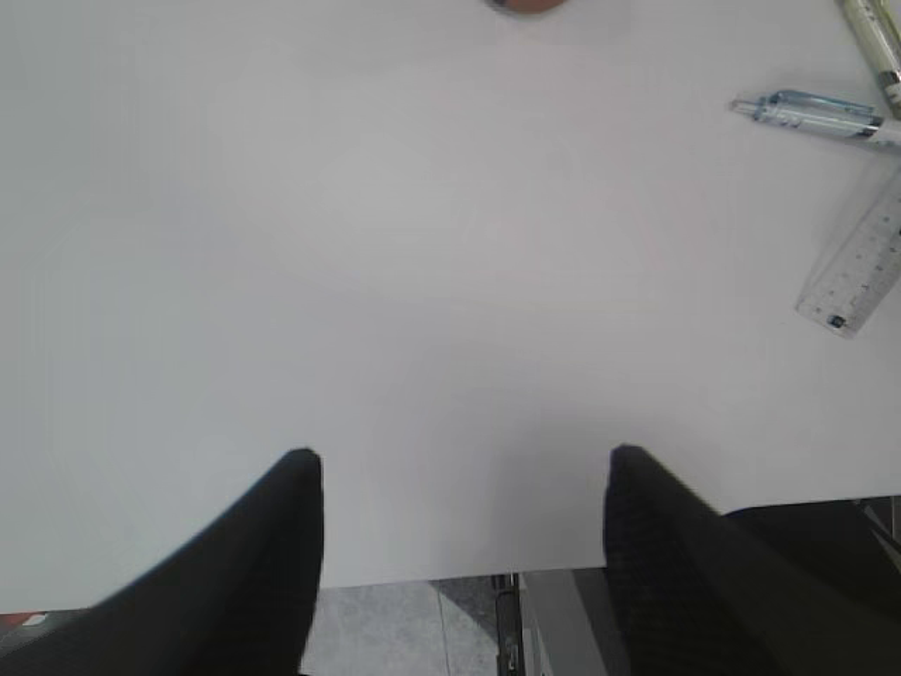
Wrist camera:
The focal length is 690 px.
> Along the approach direction, how far must the gripper still advance to reach the ruler?
Options: 22 cm | 12 cm | 38 cm | 7 cm
22 cm
> lateral delta fingertips to the ruler
Options: 18 cm left | 18 cm right
18 cm right
